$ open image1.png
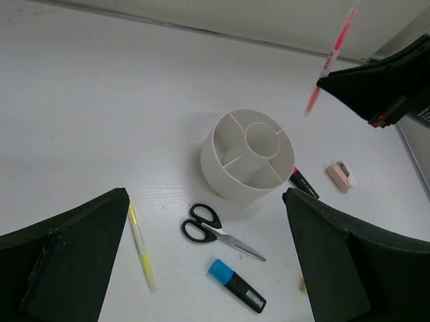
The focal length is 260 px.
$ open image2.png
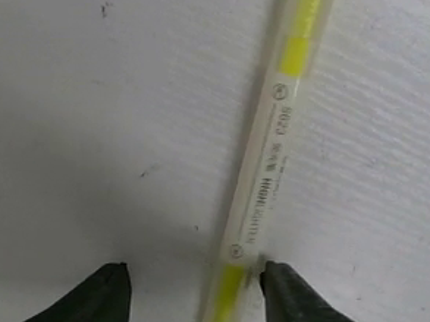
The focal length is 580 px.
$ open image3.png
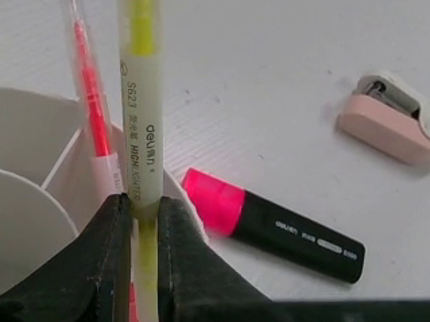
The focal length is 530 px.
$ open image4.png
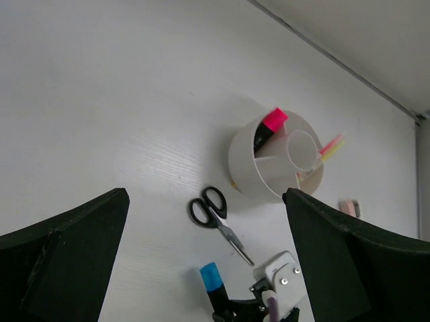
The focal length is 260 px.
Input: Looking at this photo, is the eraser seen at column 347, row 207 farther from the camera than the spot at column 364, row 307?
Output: yes
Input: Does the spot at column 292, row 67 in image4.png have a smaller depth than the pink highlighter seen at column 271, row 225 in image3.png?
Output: no
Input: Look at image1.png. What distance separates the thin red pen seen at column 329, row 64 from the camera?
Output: approx. 33 cm
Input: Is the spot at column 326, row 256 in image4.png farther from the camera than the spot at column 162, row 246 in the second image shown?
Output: no
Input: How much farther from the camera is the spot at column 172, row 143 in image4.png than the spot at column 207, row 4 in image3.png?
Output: 7 cm
